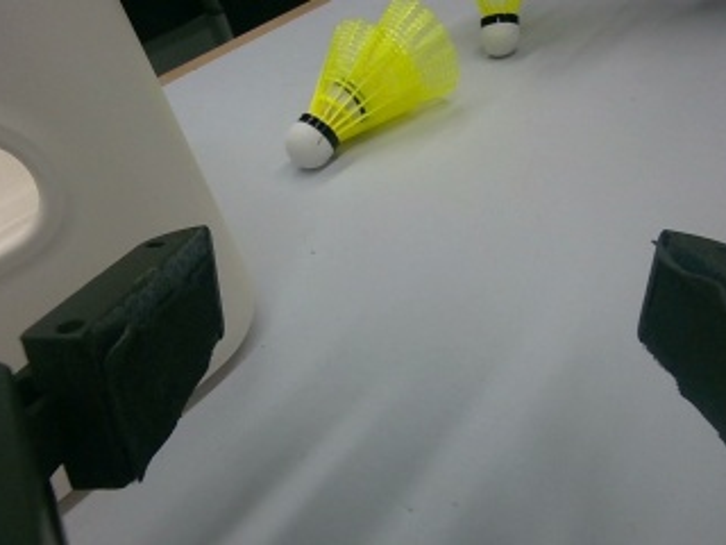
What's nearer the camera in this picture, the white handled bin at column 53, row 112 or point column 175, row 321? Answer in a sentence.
Of the white handled bin at column 53, row 112 and point column 175, row 321, the shallower in depth is point column 175, row 321.

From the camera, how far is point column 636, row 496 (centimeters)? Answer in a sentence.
Along the camera's viewing axis, point column 636, row 496 is 12.6 centimeters out.

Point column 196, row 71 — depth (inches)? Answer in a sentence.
In this image, the depth of point column 196, row 71 is roughly 18.1 inches.

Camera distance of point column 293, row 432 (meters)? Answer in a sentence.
In this image, the depth of point column 293, row 432 is roughly 0.165 meters.

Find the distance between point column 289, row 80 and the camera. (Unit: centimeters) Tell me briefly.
Point column 289, row 80 sits 39.7 centimeters from the camera.

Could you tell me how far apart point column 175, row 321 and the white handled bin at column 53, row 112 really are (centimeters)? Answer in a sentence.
The direct distance between point column 175, row 321 and the white handled bin at column 53, row 112 works out to 7.6 centimeters.

